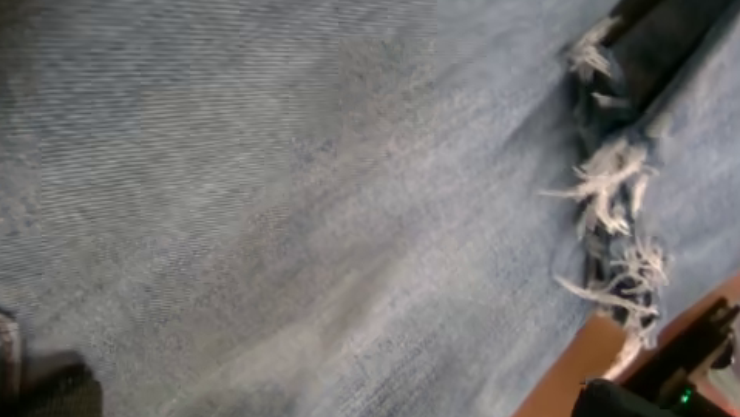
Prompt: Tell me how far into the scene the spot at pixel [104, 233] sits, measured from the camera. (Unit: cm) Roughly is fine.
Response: 8 centimetres

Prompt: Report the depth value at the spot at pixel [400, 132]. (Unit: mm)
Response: 115 millimetres

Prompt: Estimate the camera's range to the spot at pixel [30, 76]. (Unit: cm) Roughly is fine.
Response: 7 centimetres

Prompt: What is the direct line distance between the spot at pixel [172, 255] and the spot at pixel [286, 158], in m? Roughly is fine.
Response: 0.03 metres

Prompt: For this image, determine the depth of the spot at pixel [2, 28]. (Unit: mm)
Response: 61 millimetres

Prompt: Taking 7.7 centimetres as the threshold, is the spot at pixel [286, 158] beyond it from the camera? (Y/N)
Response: Y

